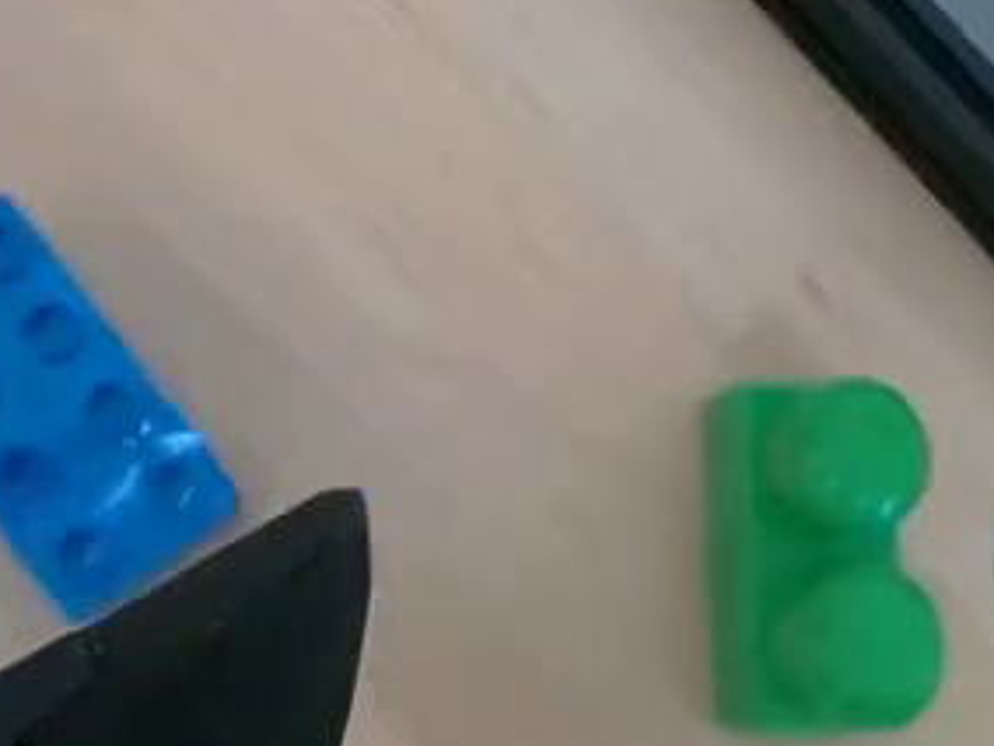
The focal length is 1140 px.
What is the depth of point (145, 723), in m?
0.06
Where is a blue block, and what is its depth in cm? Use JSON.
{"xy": [85, 467], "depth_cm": 17.4}
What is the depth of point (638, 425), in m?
0.22
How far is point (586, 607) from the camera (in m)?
0.21
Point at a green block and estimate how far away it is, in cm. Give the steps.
Position in the image: (824, 614)
Edges: (814, 383), (832, 733)
Size in the image = √((832 − 814)² + (733 − 383)²) = 350 px
Physical size ≈ 5.8 cm
Distance from the camera = focal length × physical size ÷ size in the image = 1140 × 5.8 ÷ 350 = 18.9 cm
